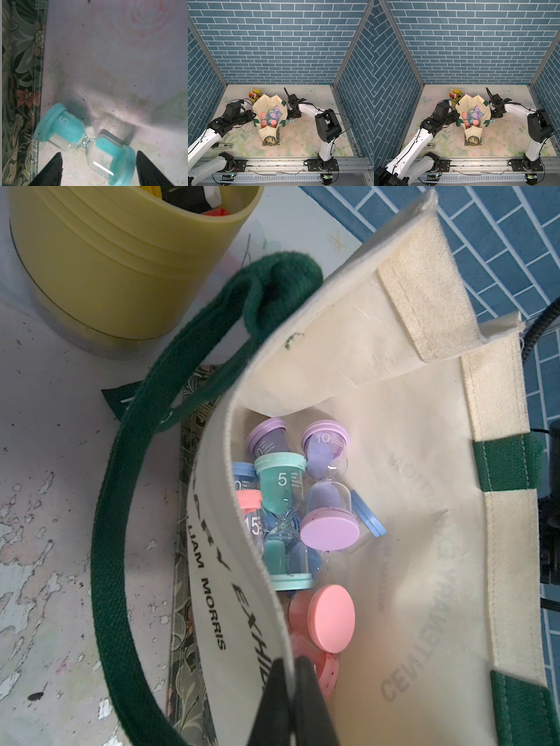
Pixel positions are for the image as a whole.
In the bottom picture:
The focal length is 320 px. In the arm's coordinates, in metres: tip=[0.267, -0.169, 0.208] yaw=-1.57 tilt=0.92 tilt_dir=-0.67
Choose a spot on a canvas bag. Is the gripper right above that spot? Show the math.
Canvas bag: at (415, 519)
Where the gripper would land: (131, 582)
Error right in the image ≈ 0.179 m
Error up in the image ≈ 0.044 m
Image right, in the arm's axes = (cos(yaw), sin(yaw)) = (cos(-1.57), sin(-1.57)) = (0.001, -1.000)
Image up, in the arm's axes = (-sin(yaw), cos(yaw)) = (1.000, 0.001)
Move = error right × image right + error up × image up = 0.179 × (0.001, -1.000) + 0.044 × (1.000, 0.001) = (0.044, -0.179) m
Goal = tip + move = (0.267, -0.169) + (0.044, -0.179) = (0.311, -0.348) m
Distance to move = √(0.044² + (-0.179)²) = 0.184 m
Lined up (within 0.02 m)? 0.184 ≥ 0.02, so no
